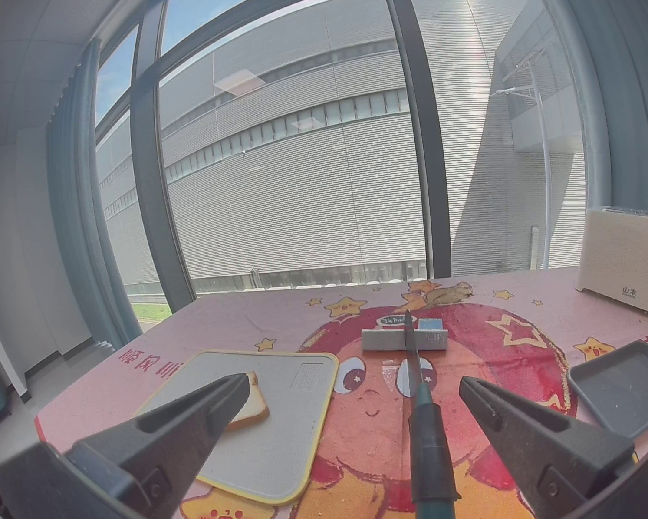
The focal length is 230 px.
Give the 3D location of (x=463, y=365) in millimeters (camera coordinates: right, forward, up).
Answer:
(147, 200, -114)

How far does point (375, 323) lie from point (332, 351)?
0.266 ft

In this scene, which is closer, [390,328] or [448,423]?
[448,423]

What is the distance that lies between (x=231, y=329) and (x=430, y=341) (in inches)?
12.38

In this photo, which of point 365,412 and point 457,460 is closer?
point 457,460

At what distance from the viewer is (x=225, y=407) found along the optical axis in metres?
0.08

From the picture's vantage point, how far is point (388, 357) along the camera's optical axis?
0.805 feet

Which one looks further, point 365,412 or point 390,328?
point 390,328

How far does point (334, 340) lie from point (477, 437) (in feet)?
0.67

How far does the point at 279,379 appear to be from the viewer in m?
0.24

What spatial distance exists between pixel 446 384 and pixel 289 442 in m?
0.16

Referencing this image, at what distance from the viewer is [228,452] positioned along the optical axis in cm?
15.7

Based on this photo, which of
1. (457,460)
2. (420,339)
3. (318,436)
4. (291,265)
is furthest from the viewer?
(291,265)

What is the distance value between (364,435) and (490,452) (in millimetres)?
103

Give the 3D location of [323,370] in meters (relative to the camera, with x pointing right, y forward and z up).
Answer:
(-0.003, 0.245, -0.127)

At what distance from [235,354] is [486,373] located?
1.037ft

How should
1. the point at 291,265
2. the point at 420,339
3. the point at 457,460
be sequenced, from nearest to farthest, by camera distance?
the point at 457,460 → the point at 420,339 → the point at 291,265

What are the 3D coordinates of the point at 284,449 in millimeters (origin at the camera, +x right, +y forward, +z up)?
(-38, 156, -158)

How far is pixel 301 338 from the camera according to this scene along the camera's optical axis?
316 millimetres

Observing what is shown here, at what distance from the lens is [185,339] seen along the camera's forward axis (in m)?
0.36

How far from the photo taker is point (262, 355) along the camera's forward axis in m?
0.29

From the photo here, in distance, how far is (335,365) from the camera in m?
0.25

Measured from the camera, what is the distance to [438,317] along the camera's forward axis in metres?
0.29
